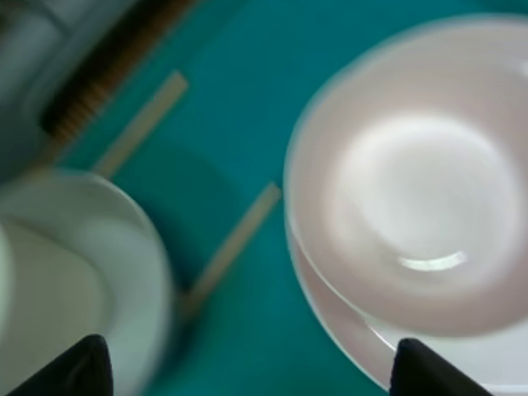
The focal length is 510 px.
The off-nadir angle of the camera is 15°.
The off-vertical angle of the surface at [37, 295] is 1°.
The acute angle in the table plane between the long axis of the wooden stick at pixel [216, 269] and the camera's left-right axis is 54°.
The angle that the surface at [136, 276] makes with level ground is 10°.
